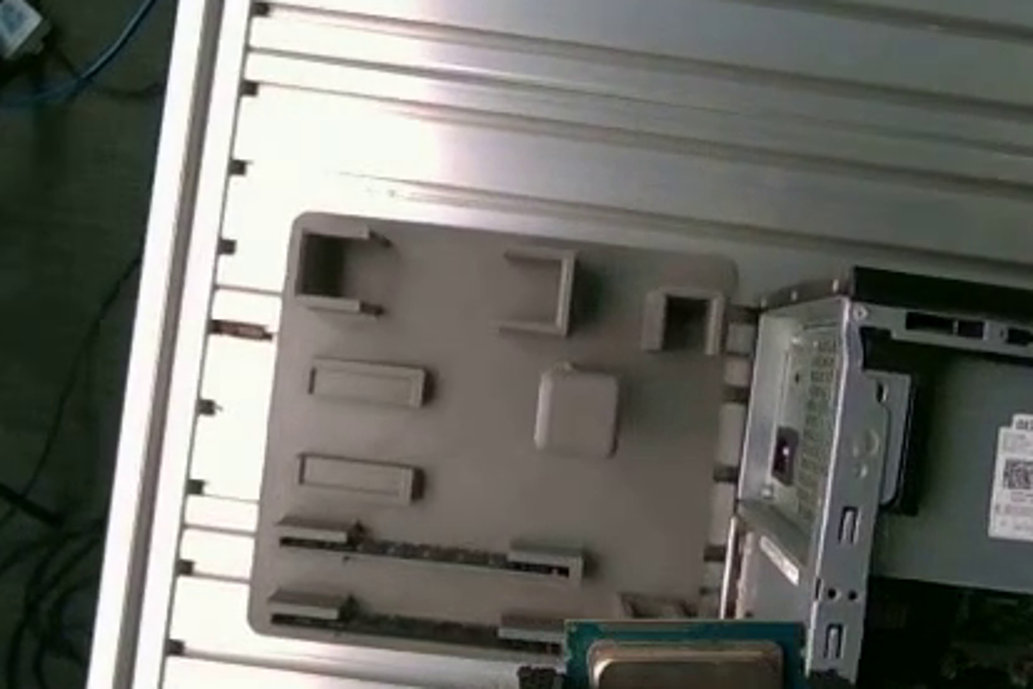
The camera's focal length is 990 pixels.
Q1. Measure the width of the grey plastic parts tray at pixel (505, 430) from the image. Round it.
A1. 23 centimeters.

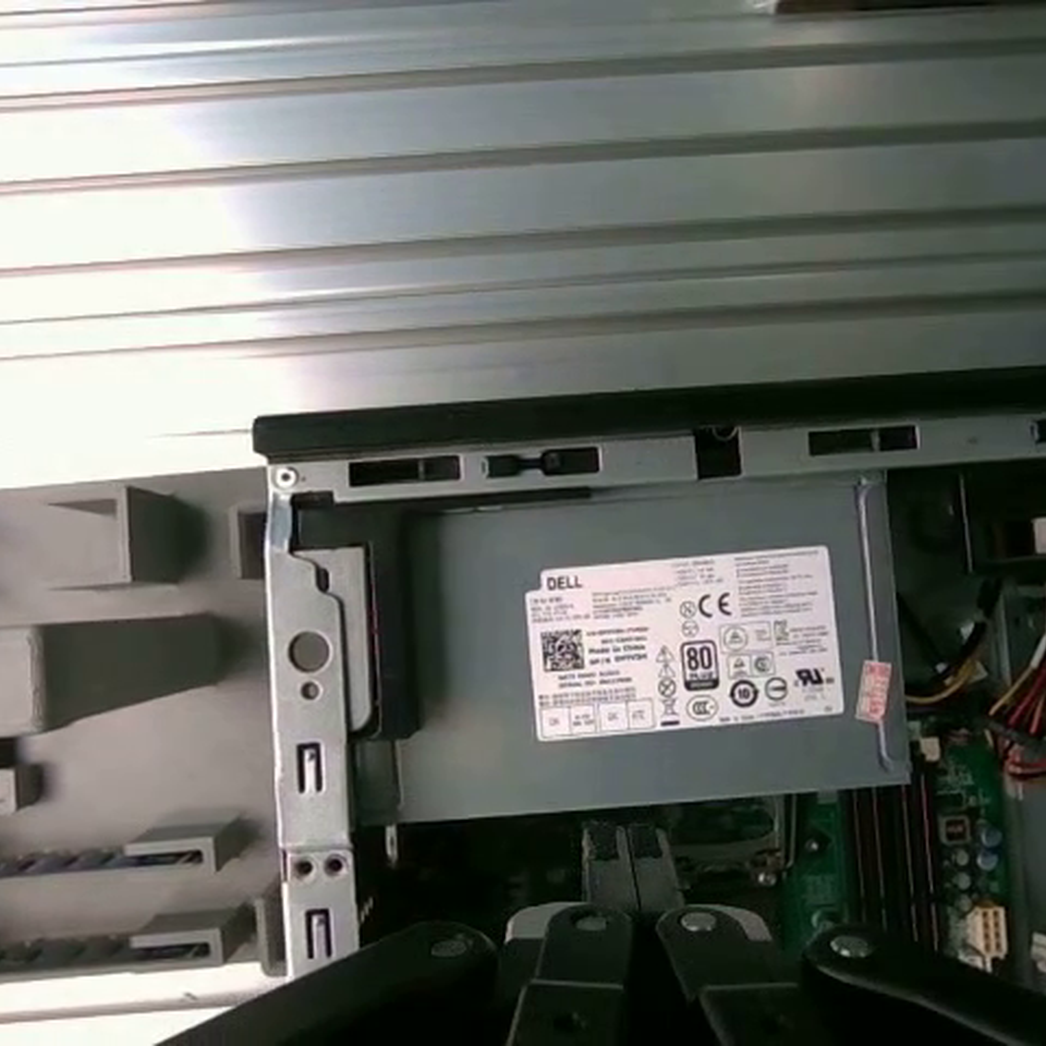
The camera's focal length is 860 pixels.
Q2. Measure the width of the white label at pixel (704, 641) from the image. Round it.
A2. 4 centimeters.

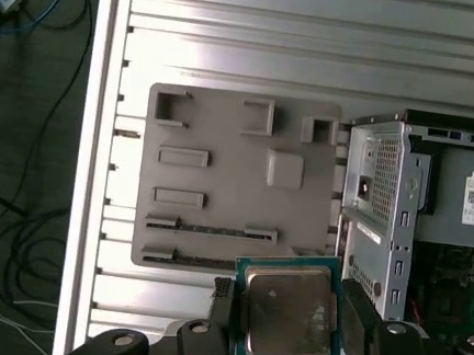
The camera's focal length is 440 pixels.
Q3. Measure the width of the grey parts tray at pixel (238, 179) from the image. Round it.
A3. 22 centimeters.

